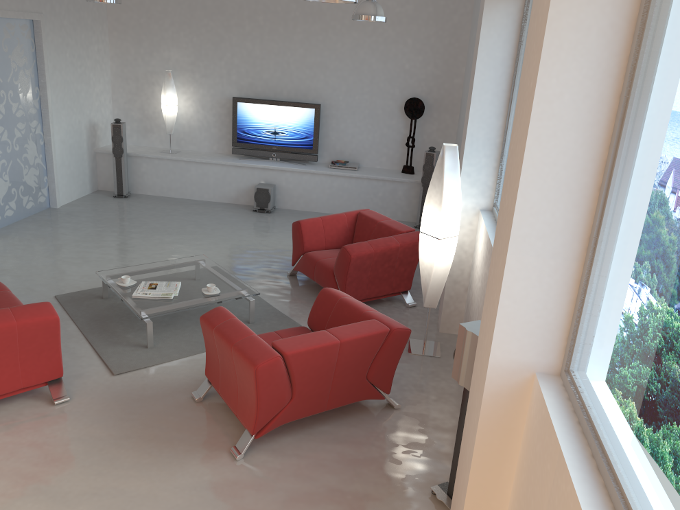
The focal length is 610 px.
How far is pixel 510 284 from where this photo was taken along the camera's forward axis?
250cm

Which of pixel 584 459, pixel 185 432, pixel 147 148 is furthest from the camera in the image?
pixel 147 148

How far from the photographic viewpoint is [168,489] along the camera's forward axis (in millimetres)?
3471

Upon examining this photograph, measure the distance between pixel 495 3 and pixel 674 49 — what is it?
10.4 feet

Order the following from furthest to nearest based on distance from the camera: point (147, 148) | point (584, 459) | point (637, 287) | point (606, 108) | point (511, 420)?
1. point (147, 148)
2. point (511, 420)
3. point (606, 108)
4. point (584, 459)
5. point (637, 287)

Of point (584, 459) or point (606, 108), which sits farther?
point (606, 108)

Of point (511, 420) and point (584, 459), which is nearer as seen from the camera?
point (584, 459)

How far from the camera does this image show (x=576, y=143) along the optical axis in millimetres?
2287

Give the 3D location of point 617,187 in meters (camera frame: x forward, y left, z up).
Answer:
(2.22, -1.01, 0.24)

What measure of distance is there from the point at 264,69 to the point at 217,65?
74 cm

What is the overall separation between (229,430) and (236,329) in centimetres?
71

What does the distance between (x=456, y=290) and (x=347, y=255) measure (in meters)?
1.04

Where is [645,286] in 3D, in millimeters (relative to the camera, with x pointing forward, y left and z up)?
(1868, -936, -97)

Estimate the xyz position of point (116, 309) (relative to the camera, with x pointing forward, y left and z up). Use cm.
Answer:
(562, 206, -50)

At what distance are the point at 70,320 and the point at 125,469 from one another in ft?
7.20

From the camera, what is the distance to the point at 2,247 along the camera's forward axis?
694cm

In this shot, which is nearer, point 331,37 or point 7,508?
point 7,508

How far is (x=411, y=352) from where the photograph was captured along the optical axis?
5.23m

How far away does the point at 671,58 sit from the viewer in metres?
1.86

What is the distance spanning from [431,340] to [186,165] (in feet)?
17.8

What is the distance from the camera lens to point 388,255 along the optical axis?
5.85 m

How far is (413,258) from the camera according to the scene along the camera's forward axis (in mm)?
6069

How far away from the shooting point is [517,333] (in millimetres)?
2562
